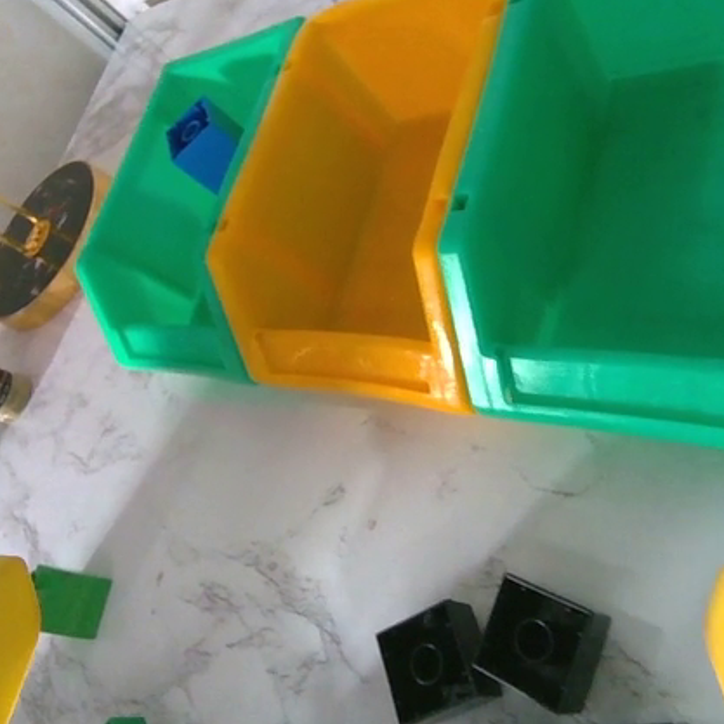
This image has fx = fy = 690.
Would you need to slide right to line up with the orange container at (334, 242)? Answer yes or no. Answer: No
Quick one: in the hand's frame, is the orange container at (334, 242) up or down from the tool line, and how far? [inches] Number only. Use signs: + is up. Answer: -1.2
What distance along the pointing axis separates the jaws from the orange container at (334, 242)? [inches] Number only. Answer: 10.5
